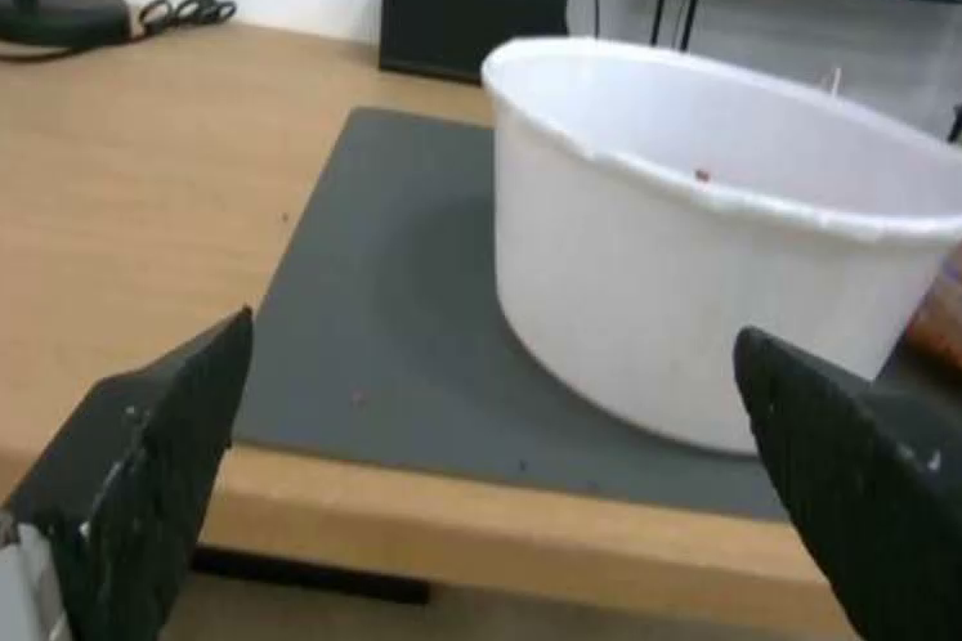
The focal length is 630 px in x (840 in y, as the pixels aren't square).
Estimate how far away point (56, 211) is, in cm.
37.0
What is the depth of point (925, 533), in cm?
7.9
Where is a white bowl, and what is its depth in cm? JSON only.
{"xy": [689, 200], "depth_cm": 21.8}
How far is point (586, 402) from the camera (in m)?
0.292
